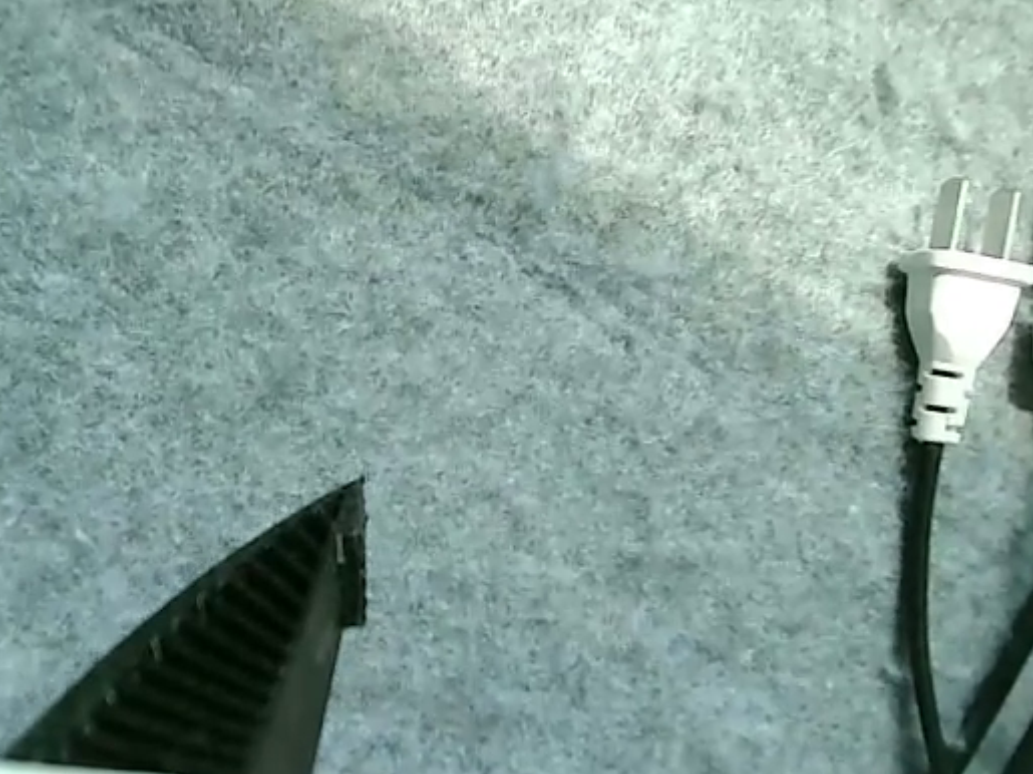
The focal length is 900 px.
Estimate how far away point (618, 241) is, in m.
0.180
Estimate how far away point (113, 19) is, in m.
0.169
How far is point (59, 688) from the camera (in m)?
0.164
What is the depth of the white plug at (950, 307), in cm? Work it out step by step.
Actual span ≈ 2.1 cm
Edges: (908, 286), (1005, 334)
Span in the image = √((1005 - 908)² + (334 - 286)²) = 108 px
Distance = focal length · actual span / span in the image = 900 · 2.1 / 108 = 17.5 cm
